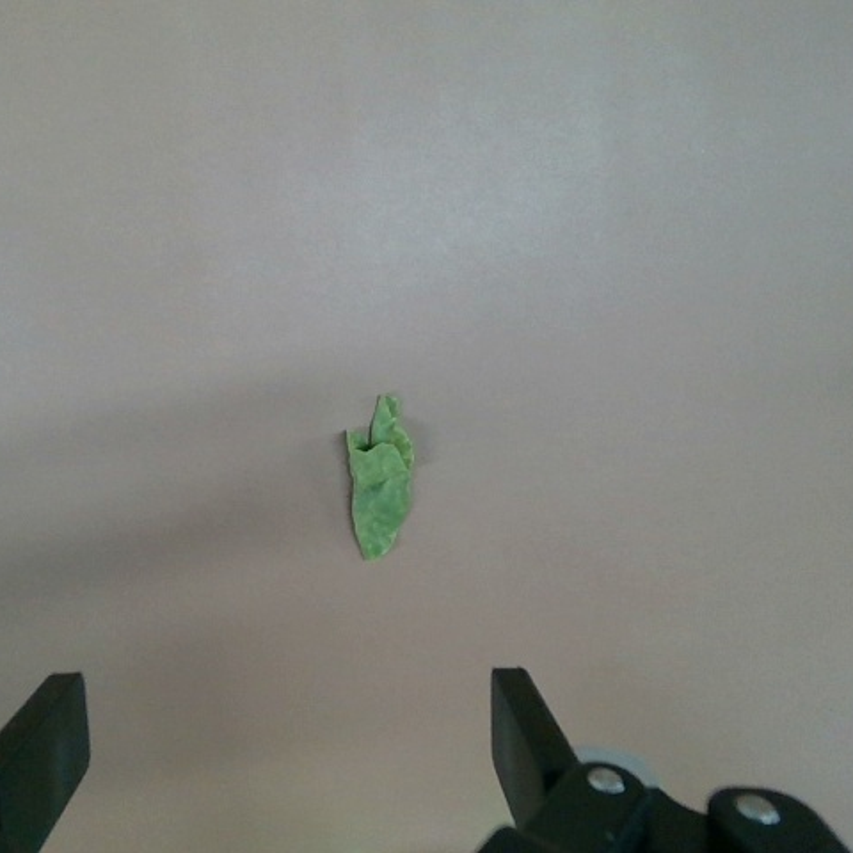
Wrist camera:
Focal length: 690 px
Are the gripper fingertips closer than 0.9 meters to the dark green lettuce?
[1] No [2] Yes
2
